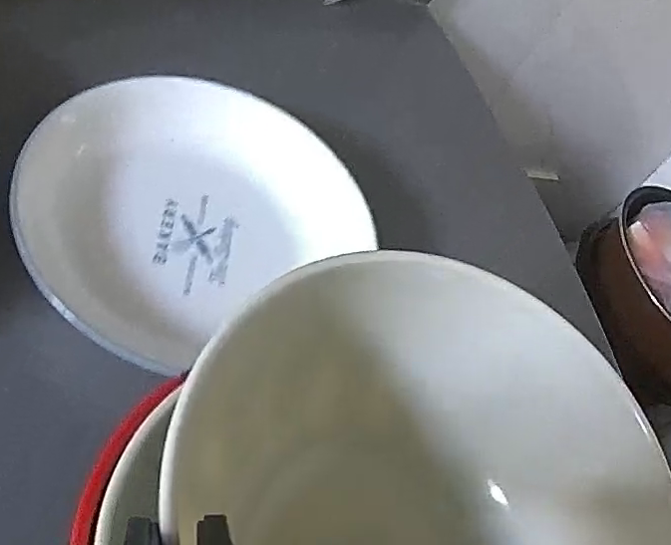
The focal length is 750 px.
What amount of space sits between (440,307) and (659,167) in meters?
0.925

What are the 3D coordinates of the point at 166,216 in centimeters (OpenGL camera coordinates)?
(-8.1, 2.7, -35.1)

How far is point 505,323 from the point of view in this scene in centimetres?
20.6

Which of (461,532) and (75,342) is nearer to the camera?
(461,532)

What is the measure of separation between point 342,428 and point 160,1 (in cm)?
35.2

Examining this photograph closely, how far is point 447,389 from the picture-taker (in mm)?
212

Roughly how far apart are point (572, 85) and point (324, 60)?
15.93 inches

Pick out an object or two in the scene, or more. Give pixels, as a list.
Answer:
- red-rimmed bowl (86, 509)

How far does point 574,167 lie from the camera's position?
3.061ft

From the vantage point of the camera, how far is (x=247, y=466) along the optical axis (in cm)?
18.2

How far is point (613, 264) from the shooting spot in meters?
0.761

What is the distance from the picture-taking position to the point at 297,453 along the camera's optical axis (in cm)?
19.8

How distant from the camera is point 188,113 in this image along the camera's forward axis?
373mm

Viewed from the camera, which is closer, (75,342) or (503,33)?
(75,342)

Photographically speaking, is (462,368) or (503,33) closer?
(462,368)

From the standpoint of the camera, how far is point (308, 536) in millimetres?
195

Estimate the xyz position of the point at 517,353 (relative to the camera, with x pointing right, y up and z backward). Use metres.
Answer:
(0.053, -0.022, -0.208)

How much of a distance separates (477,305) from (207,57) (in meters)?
0.299
